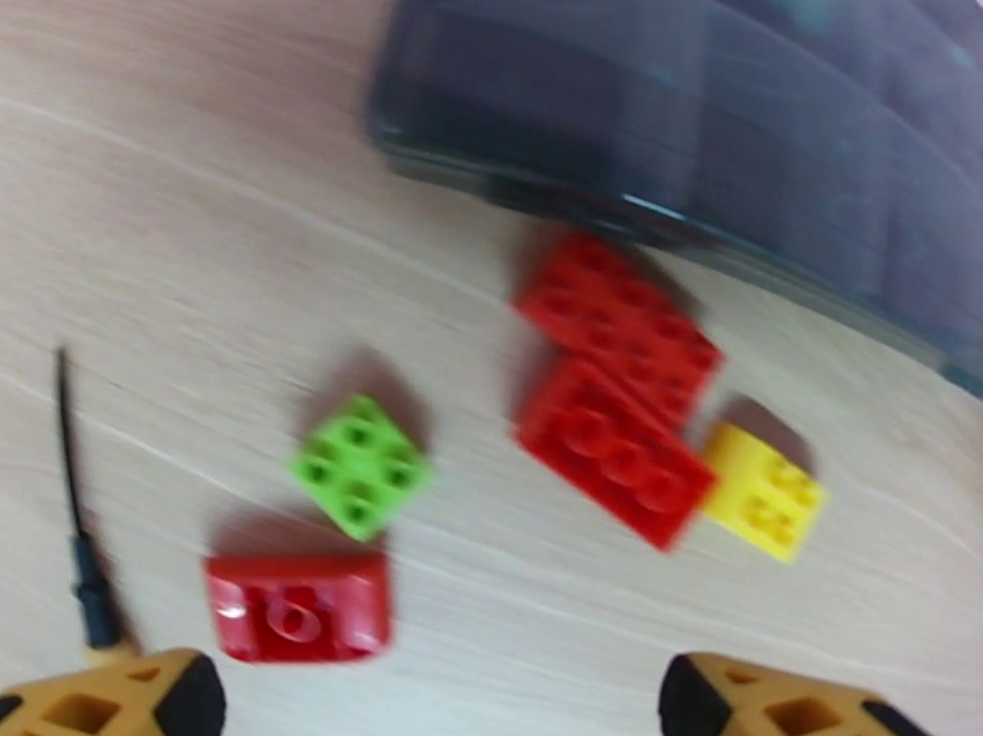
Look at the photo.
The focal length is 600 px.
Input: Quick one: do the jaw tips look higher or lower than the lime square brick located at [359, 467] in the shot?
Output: lower
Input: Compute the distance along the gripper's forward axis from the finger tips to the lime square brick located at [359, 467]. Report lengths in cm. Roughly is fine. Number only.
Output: 8
